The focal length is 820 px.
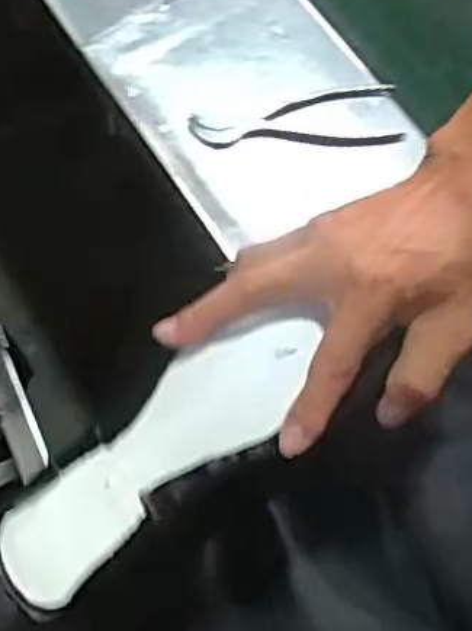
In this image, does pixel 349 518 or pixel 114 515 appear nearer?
pixel 114 515

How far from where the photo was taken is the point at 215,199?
0.74m

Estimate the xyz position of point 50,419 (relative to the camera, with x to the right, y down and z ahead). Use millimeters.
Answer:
(-304, 167, 1345)

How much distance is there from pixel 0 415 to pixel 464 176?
84.7 centimetres

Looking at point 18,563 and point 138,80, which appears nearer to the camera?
point 18,563

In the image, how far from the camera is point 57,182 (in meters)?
1.37

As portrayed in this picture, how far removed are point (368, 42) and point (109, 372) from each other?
30.86 inches

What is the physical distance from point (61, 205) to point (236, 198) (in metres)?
0.71

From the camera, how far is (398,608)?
0.53 m

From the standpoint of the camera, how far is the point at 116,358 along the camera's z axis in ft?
4.65

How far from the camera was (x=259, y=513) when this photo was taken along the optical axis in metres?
0.49

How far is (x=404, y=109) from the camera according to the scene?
2.554 feet

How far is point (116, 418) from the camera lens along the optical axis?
1.37 metres

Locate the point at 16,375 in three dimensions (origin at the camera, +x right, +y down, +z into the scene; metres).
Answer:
(-0.306, 0.083, 1.135)

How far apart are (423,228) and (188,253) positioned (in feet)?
3.41

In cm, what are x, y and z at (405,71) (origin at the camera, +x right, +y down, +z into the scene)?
(16.4, -23.5, 78.4)

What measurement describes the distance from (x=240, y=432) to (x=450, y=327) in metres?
0.12

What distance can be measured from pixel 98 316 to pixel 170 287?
138mm

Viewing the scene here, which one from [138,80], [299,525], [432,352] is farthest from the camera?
[138,80]

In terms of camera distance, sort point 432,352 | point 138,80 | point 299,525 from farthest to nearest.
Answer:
point 138,80 → point 299,525 → point 432,352

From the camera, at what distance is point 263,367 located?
0.45 metres

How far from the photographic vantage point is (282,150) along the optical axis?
0.76 meters

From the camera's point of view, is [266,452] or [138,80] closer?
[266,452]
